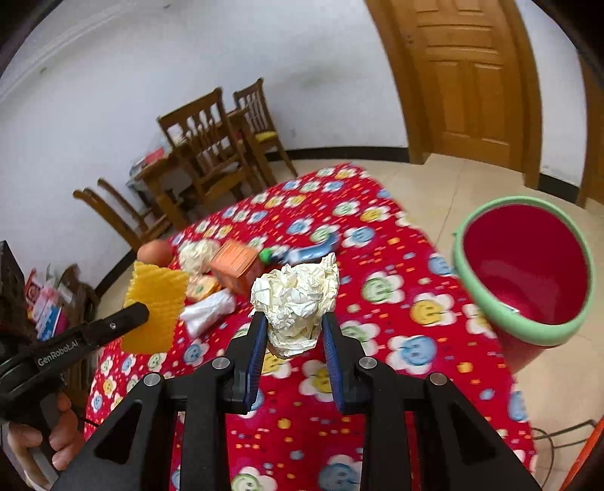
Let me check the distance from the crumpled cream paper ball seen at [298, 298] to pixel [167, 397]. (Unit: meters)
0.072

Please report the distance between the lens and the crumpled cream paper ball seen at [298, 298]. (Unit: meters)
0.109

What's the camera depth reading for pixel [167, 397], in meters?
0.060

Relative to the camera, is pixel [322, 244] farther off than pixel [273, 366]? Write 1 for yes and 0 for no.
1

How far does the camera sit from pixel [191, 385], in meters?
0.062

At what distance from the camera does pixel [374, 382] appear, in meters?
0.065

Checking: how far is pixel [374, 382] from pixel [273, 366], in meters?
0.150

Camera distance of pixel [360, 434], in meters?
0.127

